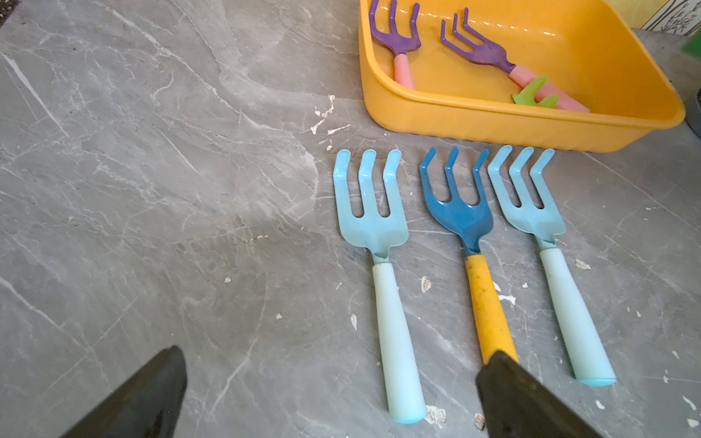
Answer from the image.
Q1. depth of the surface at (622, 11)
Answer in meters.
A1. 0.568 meters

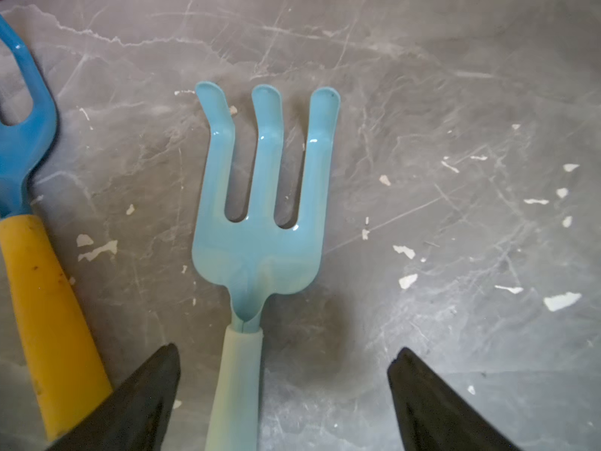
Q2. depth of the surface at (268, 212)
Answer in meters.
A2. 0.131 meters

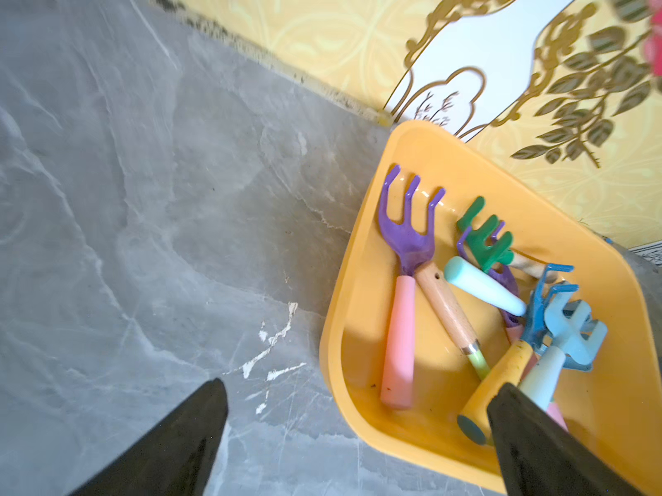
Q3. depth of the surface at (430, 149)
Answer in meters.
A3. 0.252 meters

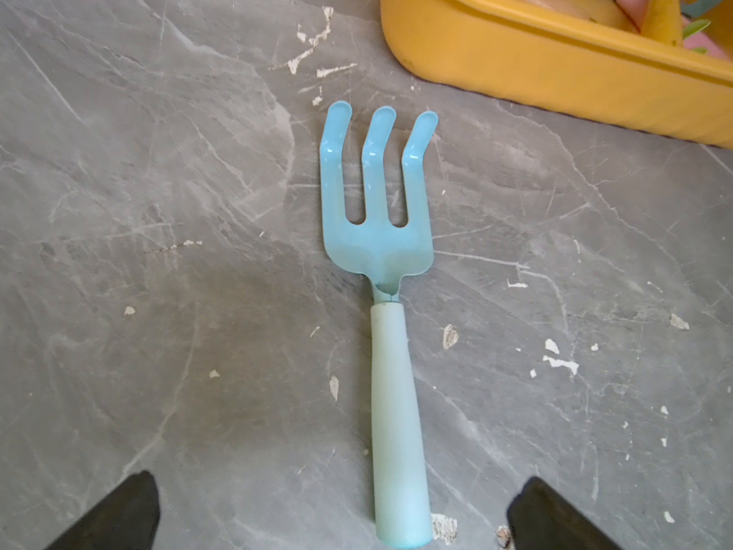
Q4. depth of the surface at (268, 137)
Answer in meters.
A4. 0.216 meters

